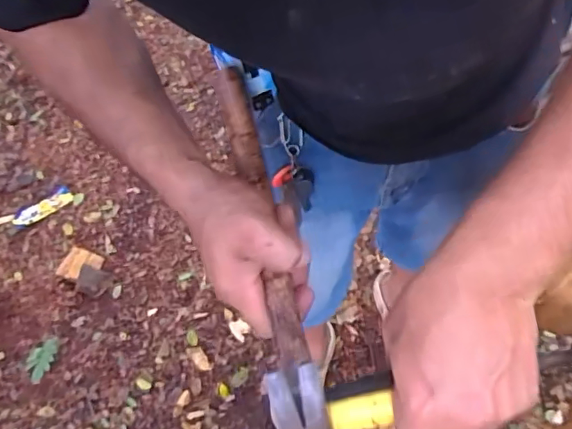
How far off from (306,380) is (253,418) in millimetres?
970

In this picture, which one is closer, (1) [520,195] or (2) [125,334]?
(1) [520,195]

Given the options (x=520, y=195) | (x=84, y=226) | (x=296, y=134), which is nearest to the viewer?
(x=520, y=195)

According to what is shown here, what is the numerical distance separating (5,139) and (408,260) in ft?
4.751

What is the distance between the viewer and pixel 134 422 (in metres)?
1.174

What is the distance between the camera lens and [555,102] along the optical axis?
264mm

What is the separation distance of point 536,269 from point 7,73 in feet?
6.691

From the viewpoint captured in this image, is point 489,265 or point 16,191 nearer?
point 489,265

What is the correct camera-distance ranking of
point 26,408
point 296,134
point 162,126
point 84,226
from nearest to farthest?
point 162,126 < point 296,134 < point 26,408 < point 84,226

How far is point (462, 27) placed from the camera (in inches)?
12.60

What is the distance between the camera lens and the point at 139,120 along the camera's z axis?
0.392 m

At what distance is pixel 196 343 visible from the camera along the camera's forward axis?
128.4 centimetres

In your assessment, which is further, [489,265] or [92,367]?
[92,367]

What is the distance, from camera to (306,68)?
14.76 inches

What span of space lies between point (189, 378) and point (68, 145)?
0.891 m

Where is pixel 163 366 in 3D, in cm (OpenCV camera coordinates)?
(-29.9, 37.2, 124.8)

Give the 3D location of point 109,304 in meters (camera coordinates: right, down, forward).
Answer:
(-0.464, 0.237, 1.345)

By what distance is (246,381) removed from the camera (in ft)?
3.977

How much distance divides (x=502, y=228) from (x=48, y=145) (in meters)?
1.695

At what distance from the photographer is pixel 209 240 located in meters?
0.357

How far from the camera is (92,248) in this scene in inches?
56.89

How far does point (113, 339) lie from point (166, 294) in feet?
0.551

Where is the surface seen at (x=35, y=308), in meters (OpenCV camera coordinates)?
(-0.656, 0.247, 1.347)
